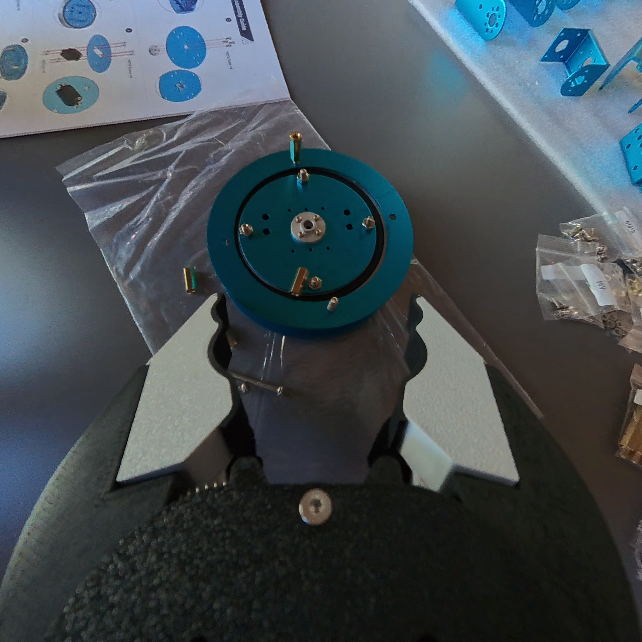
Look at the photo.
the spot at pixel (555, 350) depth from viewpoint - 6.7 in
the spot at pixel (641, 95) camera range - 9.3 in
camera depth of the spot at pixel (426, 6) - 10.0 in
